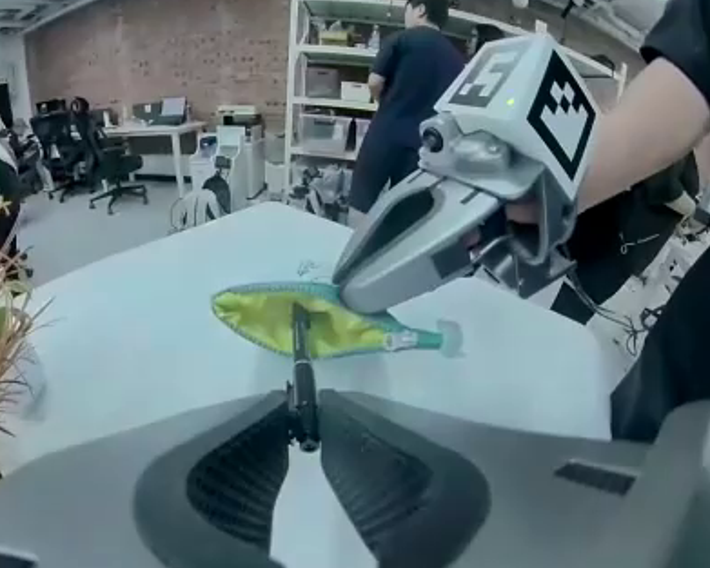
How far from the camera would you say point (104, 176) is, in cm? approximately 181 centimeters
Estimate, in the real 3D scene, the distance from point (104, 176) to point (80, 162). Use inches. approximately 28 inches
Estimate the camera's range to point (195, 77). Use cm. approximately 213 centimeters
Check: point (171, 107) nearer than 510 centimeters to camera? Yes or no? yes
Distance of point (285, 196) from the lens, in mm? approximately 2070 millimeters
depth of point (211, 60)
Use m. approximately 2.06 meters
